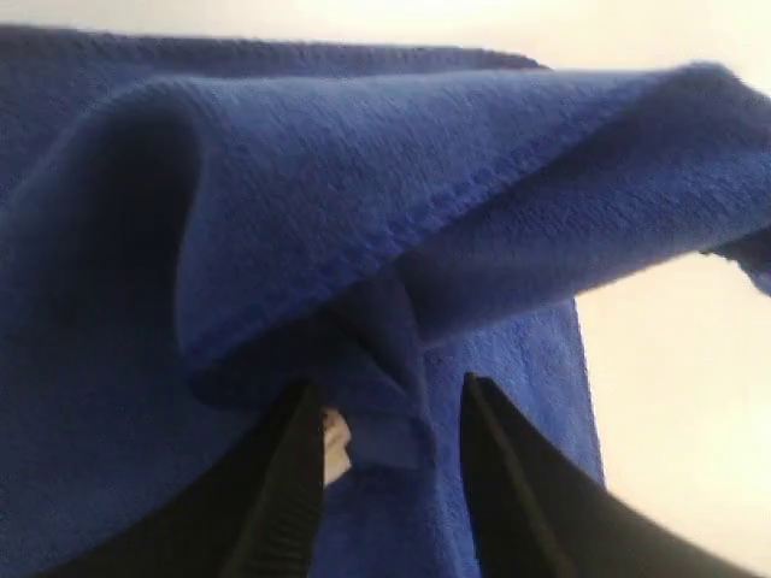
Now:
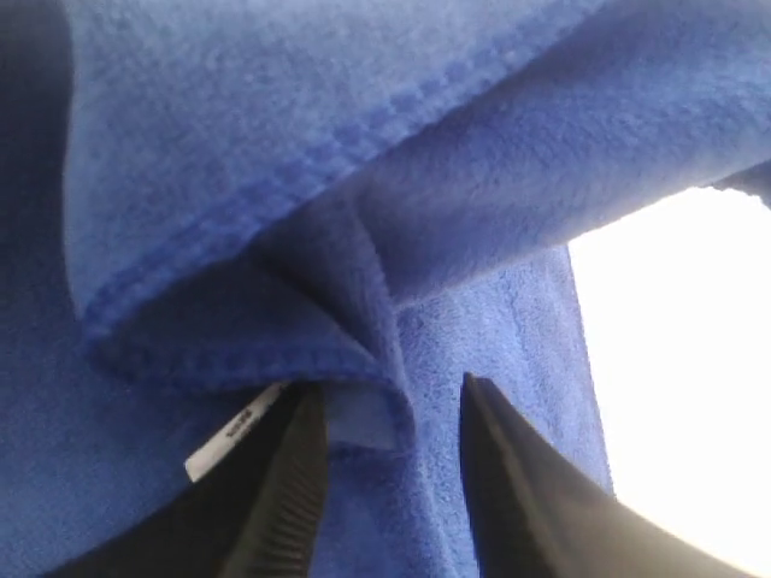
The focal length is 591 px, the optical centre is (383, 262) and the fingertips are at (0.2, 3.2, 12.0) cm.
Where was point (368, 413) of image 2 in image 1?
[395, 437]
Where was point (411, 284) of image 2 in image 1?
[437, 329]
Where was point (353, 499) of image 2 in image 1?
[378, 512]
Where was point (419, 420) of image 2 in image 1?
[437, 446]
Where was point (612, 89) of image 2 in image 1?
[608, 182]
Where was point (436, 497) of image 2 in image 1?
[448, 513]
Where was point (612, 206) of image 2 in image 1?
[609, 271]
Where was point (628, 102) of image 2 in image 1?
[621, 194]
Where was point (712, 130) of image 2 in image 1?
[689, 216]
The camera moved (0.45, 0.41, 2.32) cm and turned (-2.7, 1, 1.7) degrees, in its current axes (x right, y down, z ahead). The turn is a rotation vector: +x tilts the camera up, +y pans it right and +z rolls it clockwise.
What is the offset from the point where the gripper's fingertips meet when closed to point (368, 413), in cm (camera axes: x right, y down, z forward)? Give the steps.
Same point in image 1: (395, 437)
Lens distortion: small
With the camera's turn undone = (395, 437) rotated by (2.7, -1, -1.7) degrees = (389, 407)
Parallax in x = 389 − 368 = 21 px
Pixels from centre = 389 − 383 = 6 px
Depth = (focal length × move right − pixels from centre × move ahead) ÷ parallax = (591 × 0.45 − 6 × 2.32) ÷ 21 = (265.95 − 13.92) ÷ 21 = 252.03 ÷ 21 = 12.0 cm
Right of the camera = (x − centre x) × depth ÷ focal length = (368 − 383) × 12.0 ÷ 591 = -0.3 cm
Down from the camera = (y − centre y) × depth ÷ focal length = (413 − 262) × 12.0 ÷ 591 = 3.1 cm
From the fingertips = (right, down, depth) − fingertips = (-0.3, 3.1, 12.0) − (0.2, 3.2, 12.0) = (-0.5, -0.1, 0.0) cm
Is that point where the fingertips would close? yes
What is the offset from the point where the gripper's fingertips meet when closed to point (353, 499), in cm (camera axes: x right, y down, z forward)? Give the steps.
Same point in image 1: (378, 512)
Lens distortion: small
With the camera's turn undone = (378, 512) rotated by (2.7, -1, -1.7) degrees = (375, 480)
Parallax in x = 375 − 353 = 22 px
Pixels from centre = 375 − 383 = -8 px
Depth = (focal length × move right − pixels from centre × move ahead) ÷ parallax = (591 × 0.45 − (-8) × 2.32) ÷ 22 = (265.95 − (-18.56)) ÷ 22 = 284.51 ÷ 22 = 12.9 cm
Right of the camera = (x − centre x) × depth ÷ focal length = (353 − 383) × 12.9 ÷ 591 = -0.7 cm
Down from the camera = (y − centre y) × depth ÷ focal length = (499 − 262) × 12.9 ÷ 591 = 5.2 cm
From the fingertips = (right, down, depth) − fingertips = (-0.7, 5.2, 12.9) − (0.2, 3.2, 12.0) = (-0.9, 2.0, 0.9) cm
Is that point where the fingertips would close? no
